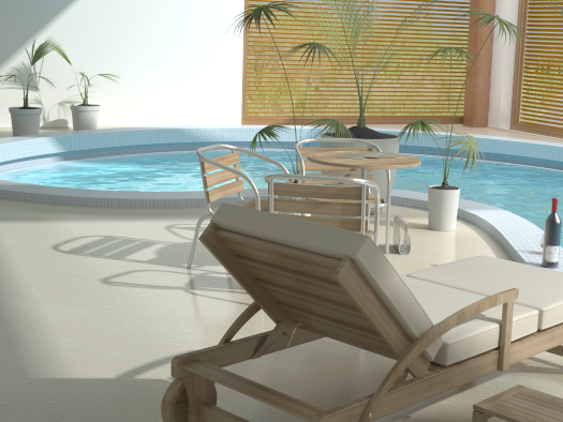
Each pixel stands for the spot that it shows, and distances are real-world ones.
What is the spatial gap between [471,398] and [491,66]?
12.6m

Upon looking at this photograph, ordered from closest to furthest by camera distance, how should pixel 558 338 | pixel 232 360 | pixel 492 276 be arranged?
1. pixel 232 360
2. pixel 558 338
3. pixel 492 276

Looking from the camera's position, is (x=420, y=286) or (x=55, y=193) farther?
(x=55, y=193)

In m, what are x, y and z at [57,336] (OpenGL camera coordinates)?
(-1.06, -0.60, -4.58)

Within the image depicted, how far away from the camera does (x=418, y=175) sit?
1197 cm

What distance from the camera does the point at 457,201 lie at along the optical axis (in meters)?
7.26

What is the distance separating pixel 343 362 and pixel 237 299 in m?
1.12

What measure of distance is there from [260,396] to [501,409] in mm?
804

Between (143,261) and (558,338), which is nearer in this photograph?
(558,338)

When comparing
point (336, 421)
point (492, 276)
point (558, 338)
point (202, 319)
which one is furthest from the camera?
point (202, 319)

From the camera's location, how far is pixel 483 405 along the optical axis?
317 cm

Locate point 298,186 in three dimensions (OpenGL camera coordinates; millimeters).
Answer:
(93, 129, -5060)

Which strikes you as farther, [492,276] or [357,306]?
[492,276]

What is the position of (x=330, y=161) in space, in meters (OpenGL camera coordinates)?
(0.29, 0.30, -5.64)

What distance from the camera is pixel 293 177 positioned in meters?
4.97

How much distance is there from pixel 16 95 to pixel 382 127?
5.63m

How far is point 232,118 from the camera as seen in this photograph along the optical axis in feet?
47.7

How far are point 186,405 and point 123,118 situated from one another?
10814mm

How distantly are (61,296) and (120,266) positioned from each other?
0.72 meters

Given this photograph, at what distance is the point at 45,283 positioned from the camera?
5.51 m

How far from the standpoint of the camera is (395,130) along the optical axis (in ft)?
46.4

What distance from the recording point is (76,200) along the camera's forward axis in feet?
25.8

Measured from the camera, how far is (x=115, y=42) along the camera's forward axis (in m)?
13.7
